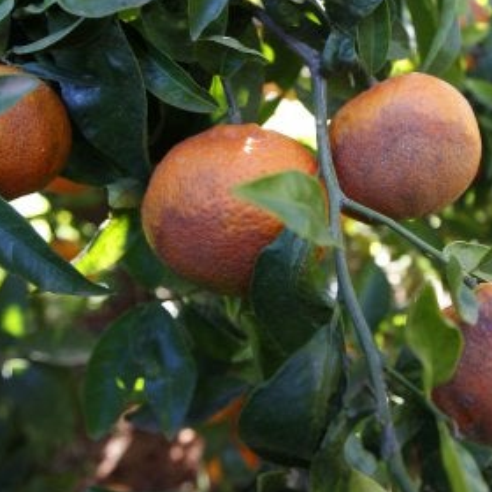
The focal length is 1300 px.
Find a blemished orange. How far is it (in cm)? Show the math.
Location: (211, 202)
Edges: (180, 274), (259, 127)
Apparent size = √((259 − 180)² + (274 − 127)²) = 167 px
Actual size ≈ 6.0 cm
Depth = focal length × actual size ÷ apparent size = 1300 × 6.0 ÷ 167 = 46.7 cm
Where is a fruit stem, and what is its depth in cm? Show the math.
Location: (396, 229)
Edges: (343, 199), (447, 260)
Apparent size = √((447 − 343)² + (260 − 199)²) = 121 px
Actual size ≈ 4.2 cm
Depth = focal length × actual size ÷ apparent size = 1300 × 4.2 ÷ 121 = 45.1 cm
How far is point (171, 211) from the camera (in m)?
0.463
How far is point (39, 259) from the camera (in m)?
0.456
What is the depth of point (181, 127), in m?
0.542
